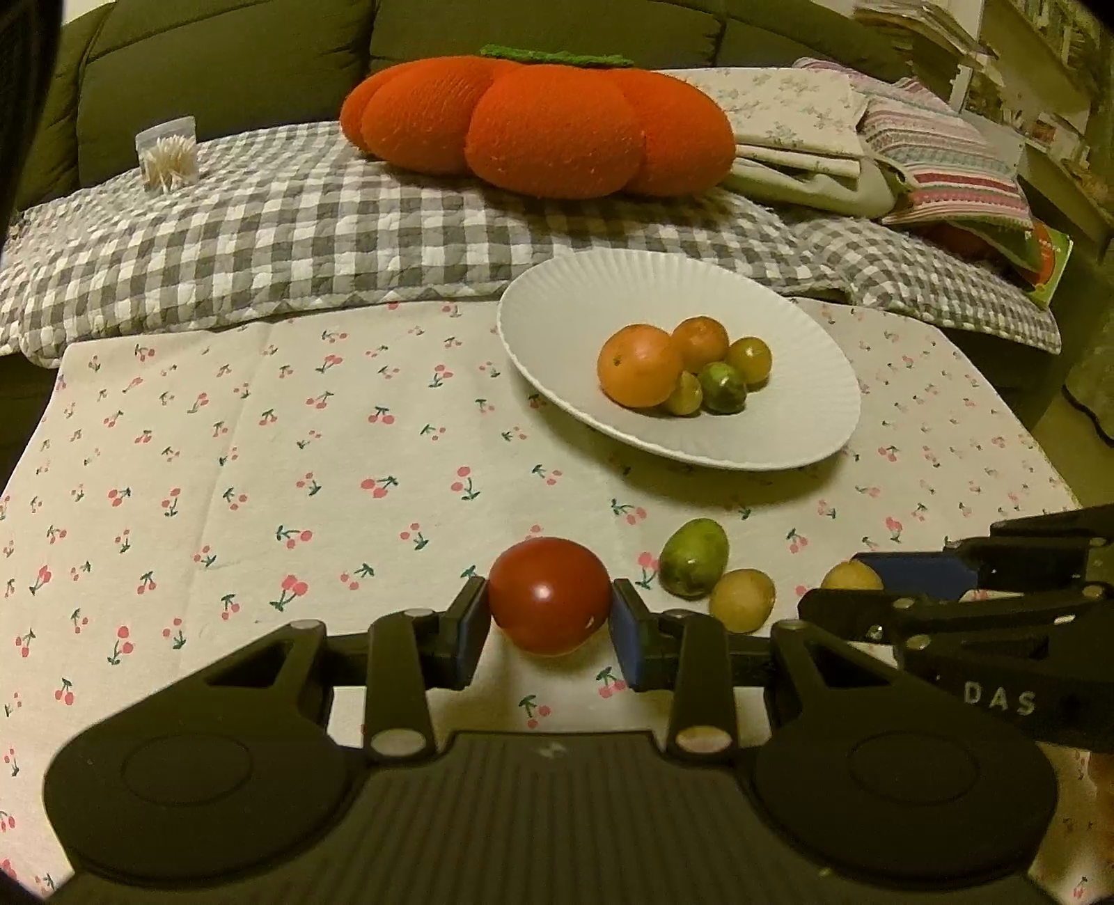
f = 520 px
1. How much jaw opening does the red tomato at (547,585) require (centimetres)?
3.3 cm.
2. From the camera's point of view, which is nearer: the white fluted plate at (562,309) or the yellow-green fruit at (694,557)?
The yellow-green fruit.
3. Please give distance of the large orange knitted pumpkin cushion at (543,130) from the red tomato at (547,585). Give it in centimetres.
30.4 cm.
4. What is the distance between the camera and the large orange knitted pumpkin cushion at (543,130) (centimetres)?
29.6 cm.
